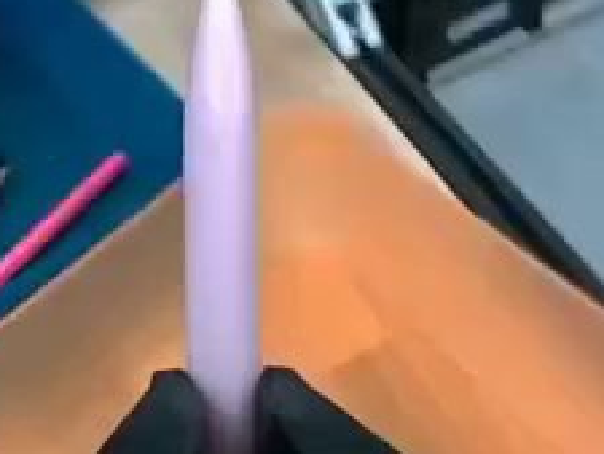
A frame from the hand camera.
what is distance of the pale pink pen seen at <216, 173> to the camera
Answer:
It's roughly 103 millimeters from the lens.
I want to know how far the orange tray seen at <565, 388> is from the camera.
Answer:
299 millimeters, roughly.
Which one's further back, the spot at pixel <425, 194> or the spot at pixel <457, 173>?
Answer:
Farther: the spot at pixel <457, 173>
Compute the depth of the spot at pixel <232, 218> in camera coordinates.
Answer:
It's roughly 104 millimeters from the lens.
